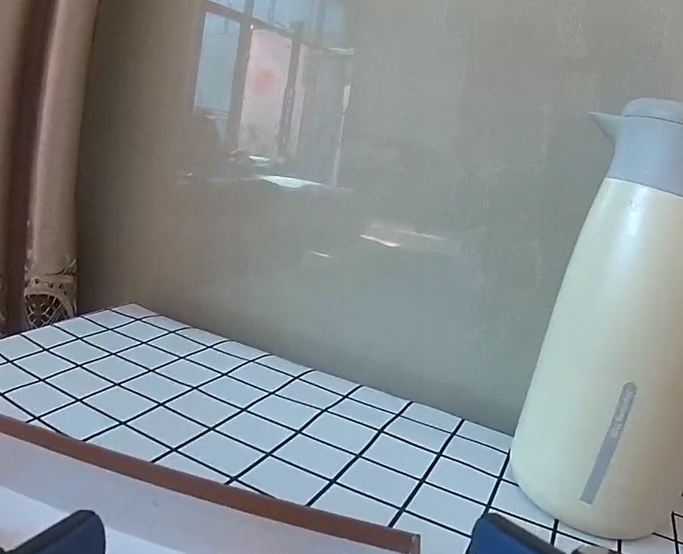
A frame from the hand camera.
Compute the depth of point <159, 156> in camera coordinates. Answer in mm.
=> The depth is 598 mm.
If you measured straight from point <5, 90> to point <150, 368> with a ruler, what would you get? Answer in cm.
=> approx 36.6 cm
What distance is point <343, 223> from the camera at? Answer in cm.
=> Somewhere near 51.8 cm.
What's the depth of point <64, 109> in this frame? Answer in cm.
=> It's roughly 55.8 cm from the lens.
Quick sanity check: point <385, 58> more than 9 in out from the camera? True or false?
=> true
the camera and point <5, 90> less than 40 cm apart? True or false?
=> false
